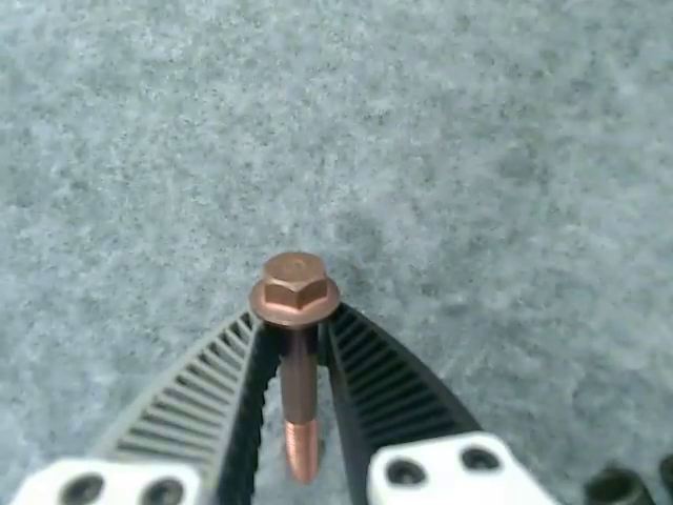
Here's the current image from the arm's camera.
The distance from the camera to the spot at (153, 341) is 14.8 cm.
The depth of the spot at (270, 72) is 16.0 cm.
The spot at (558, 138) sits 16.0 cm from the camera.
The spot at (178, 87) appears at a camera distance of 16.0 cm.
